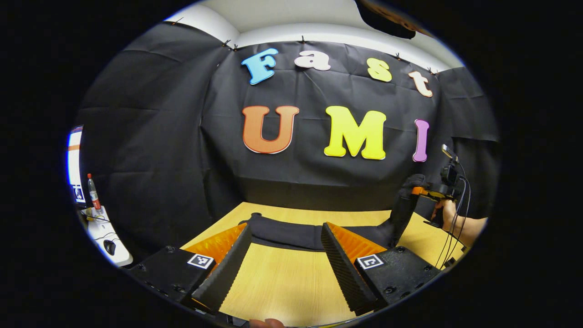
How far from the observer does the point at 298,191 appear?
74.6 cm

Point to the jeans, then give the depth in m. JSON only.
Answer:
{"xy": [296, 235], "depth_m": 0.495}

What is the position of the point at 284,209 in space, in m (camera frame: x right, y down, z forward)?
(-0.025, 0.264, 0.755)

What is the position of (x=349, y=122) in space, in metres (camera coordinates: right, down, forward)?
(0.305, -0.255, 0.671)

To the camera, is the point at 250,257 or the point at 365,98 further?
the point at 365,98

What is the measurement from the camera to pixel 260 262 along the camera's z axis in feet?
1.084

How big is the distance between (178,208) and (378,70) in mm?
1535

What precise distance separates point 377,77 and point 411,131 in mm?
423

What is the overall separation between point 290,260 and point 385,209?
0.684 m

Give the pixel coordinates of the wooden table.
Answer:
(282,287)

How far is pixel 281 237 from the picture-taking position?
0.474m

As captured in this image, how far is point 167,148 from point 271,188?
63.1cm

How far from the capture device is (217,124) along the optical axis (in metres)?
0.736

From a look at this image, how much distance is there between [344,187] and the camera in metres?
0.712

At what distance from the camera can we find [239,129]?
743 millimetres

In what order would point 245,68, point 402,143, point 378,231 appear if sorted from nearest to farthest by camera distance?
1. point 378,231
2. point 402,143
3. point 245,68

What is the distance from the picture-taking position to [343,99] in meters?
0.662

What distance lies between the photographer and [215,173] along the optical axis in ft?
2.576

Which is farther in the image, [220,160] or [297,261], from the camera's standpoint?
[220,160]
